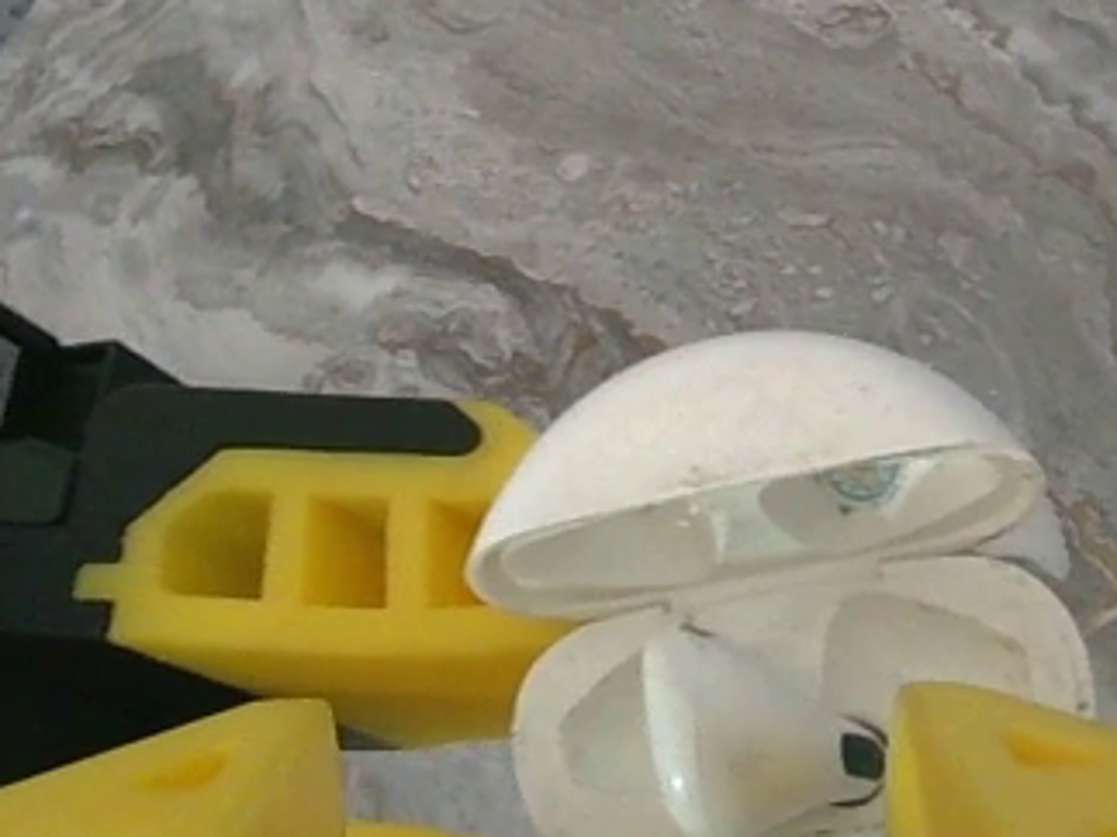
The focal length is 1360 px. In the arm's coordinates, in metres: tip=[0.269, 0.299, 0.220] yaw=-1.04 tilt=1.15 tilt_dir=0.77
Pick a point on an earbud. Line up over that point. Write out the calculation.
Earbud: pixel (741, 738)
Going straight down, the gripper lands at: (675, 790)
Error right in the picture ≈ 0.006 m
Error up in the picture ≈ 0.004 m
Picture right, in the arm's axes = (cos(yaw), sin(yaw)) = (cos(-1.04), sin(-1.04)) = (0.506, -0.862)
Picture up, in the arm's axes = (-sin(yaw), cos(yaw)) = (0.862, 0.506)
Move = error right × picture right + error up × picture up = 0.006 × (0.506, -0.862) + 0.004 × (0.862, 0.506) = (0.006, -0.003) m
Goal = tip + move = (0.269, 0.299) + (0.006, -0.003) = (0.275, 0.296) m
Length of the move = √(0.006² + (-0.003)²) = 0.007 m
Already lined up (within 0.02 m)? 0.007 < 0.02, so yes
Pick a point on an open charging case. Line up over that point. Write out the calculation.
Open charging case: pixel (942, 634)
Going straight down, the gripper lands at: (675, 790)
Error right in the picture ≈ 0.019 m
Error up in the picture ≈ 0.012 m
Picture right, in the arm's axes = (cos(yaw), sin(yaw)) = (cos(-1.04), sin(-1.04)) = (0.506, -0.862)
Picture up, in the arm's axes = (-sin(yaw), cos(yaw)) = (0.862, 0.506)
Move = error right × picture right + error up × picture up = 0.019 × (0.506, -0.862) + 0.012 × (0.862, 0.506) = (0.020, -0.010) m
Goal = tip + move = (0.269, 0.299) + (0.020, -0.010) = (0.289, 0.289) m
Length of the move = √(0.020² + (-0.010)²) = 0.022 m
Already lined up (within 0.02 m)? 0.022 ≥ 0.02, so no
